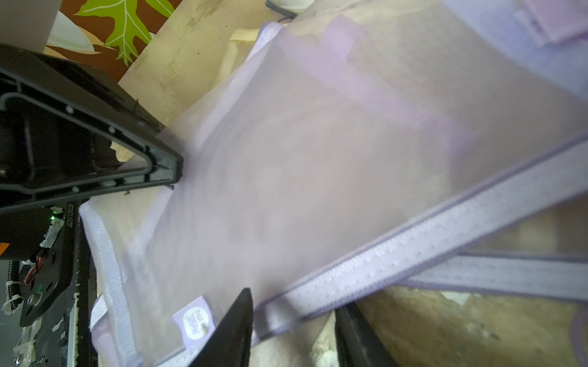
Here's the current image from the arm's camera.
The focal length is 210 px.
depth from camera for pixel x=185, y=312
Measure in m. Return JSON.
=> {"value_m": 0.123}
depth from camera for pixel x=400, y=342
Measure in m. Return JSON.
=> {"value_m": 0.083}
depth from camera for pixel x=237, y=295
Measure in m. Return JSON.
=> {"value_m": 0.113}
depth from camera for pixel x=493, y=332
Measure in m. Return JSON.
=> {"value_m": 0.072}
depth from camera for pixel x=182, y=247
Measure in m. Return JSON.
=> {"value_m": 0.131}
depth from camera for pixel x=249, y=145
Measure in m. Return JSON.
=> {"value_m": 0.125}
